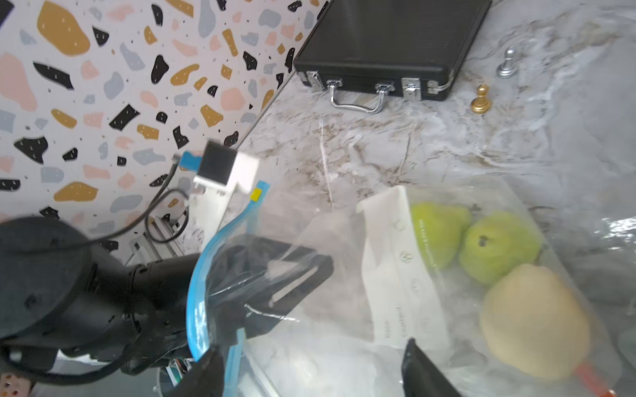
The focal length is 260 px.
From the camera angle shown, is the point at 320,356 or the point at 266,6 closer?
the point at 320,356

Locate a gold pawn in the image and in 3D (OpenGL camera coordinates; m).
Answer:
(481,100), at (0.232, 0.129, -0.383)

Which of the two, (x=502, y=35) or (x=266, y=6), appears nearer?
(x=502, y=35)

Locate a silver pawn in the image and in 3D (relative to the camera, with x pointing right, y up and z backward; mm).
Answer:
(507, 64), at (272, 179, -389)

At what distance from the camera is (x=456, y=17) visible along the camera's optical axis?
400 millimetres

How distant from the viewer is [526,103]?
0.370m

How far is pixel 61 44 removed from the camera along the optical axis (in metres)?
0.414

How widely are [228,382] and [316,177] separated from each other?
33.2 centimetres

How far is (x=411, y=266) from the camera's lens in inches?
8.46

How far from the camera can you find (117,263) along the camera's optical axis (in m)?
0.160

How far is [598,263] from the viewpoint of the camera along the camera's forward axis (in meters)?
0.269

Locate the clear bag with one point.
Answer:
[349,312]

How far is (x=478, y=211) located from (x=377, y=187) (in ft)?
0.446

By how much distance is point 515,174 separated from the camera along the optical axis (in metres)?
0.337

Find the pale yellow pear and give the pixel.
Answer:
(533, 324)

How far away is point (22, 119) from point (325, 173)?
19.14 inches

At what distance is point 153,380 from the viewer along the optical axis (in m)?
0.421

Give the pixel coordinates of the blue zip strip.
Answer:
[196,296]

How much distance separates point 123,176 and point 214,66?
0.288 metres

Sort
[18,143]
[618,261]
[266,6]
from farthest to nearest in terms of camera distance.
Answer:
[266,6], [18,143], [618,261]

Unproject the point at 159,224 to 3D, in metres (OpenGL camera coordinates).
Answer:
(-0.363, -0.055, -0.595)

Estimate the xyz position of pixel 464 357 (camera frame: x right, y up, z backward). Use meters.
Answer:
(0.156, -0.159, -0.278)
